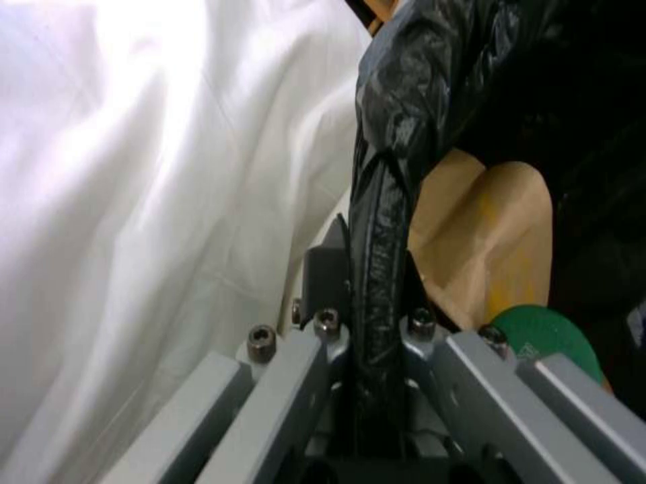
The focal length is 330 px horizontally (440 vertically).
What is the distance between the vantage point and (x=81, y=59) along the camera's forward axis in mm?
135

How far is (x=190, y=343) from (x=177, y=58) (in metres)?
0.12

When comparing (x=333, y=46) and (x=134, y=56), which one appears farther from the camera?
(x=333, y=46)

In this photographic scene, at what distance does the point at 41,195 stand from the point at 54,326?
0.04 meters

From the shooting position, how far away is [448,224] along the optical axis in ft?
0.52

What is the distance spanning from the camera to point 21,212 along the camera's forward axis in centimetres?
10.8

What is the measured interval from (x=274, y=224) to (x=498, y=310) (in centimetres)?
13.5

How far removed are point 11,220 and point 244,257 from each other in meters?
0.11

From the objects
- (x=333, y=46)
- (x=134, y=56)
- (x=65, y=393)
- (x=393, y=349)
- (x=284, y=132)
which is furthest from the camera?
(x=333, y=46)

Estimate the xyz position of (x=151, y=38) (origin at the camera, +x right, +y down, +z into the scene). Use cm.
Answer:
(-8.1, -7.3, 15.4)

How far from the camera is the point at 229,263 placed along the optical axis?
19.0cm

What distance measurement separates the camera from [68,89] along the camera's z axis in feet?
0.42

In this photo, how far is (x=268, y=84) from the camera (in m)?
0.20

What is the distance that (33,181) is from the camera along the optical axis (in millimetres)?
112

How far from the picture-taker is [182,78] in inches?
6.09

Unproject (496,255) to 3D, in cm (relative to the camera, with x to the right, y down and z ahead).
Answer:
(8.0, 0.4, 14.9)

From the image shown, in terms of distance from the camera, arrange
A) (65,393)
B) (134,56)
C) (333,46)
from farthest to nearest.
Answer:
(333,46), (134,56), (65,393)

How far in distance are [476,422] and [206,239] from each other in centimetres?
13.3

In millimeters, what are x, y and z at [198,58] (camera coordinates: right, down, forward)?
(-61, -69, 162)

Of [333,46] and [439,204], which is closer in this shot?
[439,204]

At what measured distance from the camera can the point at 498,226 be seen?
0.15 meters

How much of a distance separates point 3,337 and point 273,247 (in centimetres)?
13.8

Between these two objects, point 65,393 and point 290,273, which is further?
point 290,273
